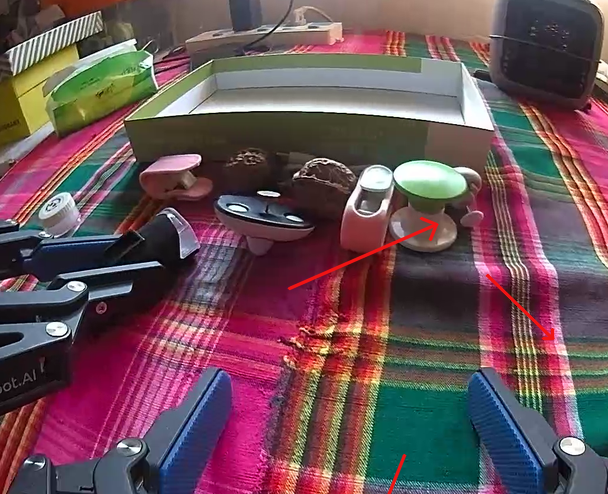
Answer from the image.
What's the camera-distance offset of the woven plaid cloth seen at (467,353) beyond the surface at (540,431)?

2.1 inches

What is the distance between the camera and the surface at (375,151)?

7.9 inches

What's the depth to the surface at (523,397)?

4.1 inches

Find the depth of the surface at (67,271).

5.6 inches

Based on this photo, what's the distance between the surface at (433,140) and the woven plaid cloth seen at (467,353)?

4.7 inches

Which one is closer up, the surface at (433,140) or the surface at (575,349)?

the surface at (575,349)

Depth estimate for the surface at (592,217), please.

6.6 inches

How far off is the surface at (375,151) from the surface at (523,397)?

5.9 inches

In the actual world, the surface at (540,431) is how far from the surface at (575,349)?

2.8 inches

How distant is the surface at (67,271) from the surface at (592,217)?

11.2 inches

